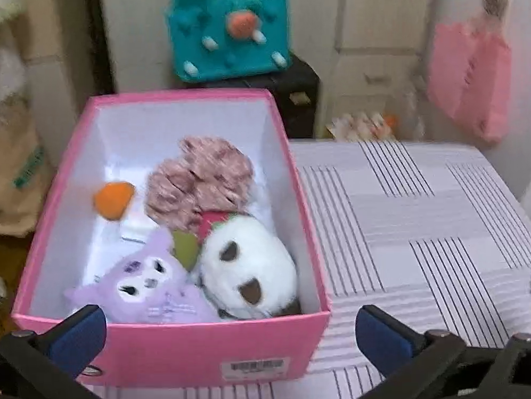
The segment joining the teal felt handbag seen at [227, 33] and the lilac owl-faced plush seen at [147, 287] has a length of 76.5 cm.
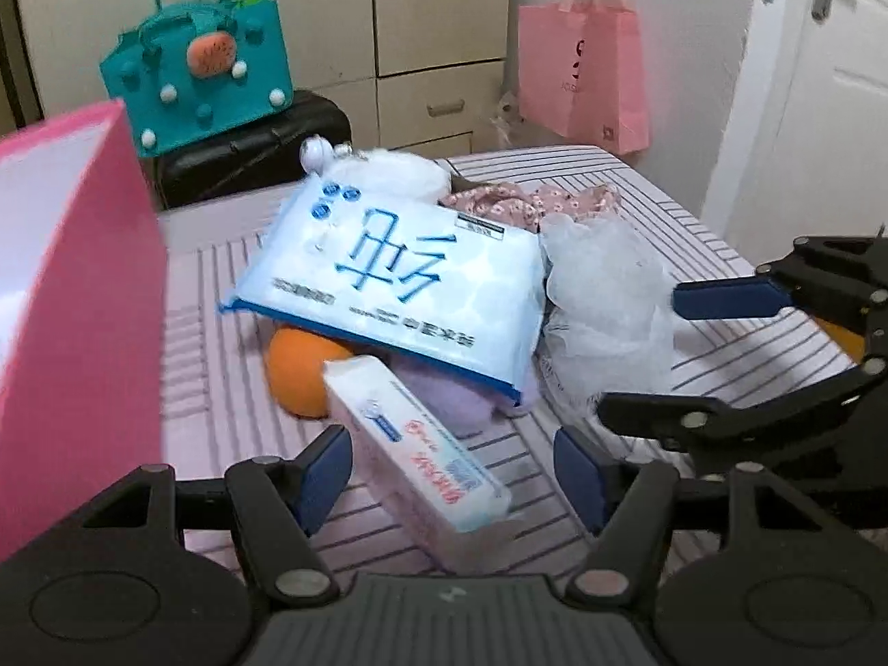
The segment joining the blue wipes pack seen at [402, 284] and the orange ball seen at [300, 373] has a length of 5.5 cm.
